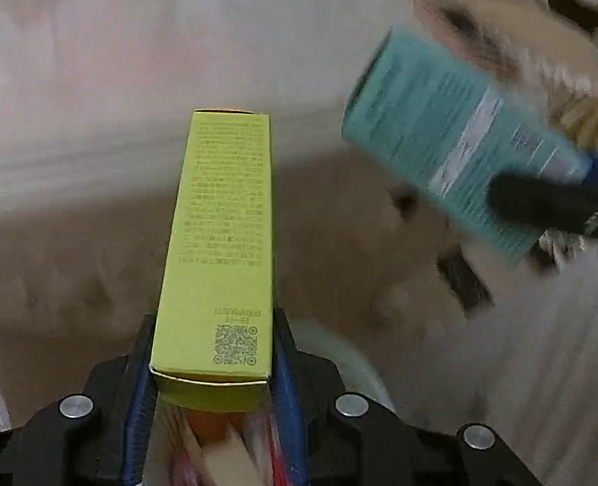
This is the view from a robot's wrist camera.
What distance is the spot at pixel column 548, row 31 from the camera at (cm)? Close to 77.3 centimeters.
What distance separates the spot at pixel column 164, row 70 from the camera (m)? It's about 0.213 meters away.
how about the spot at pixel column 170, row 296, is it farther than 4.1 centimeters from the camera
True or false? true
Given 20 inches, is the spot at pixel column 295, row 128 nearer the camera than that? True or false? true
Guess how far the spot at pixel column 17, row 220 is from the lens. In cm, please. The camera is 15.5 centimeters from the spot at pixel column 17, row 220.
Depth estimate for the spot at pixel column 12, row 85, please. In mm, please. I'd say 180 millimeters.
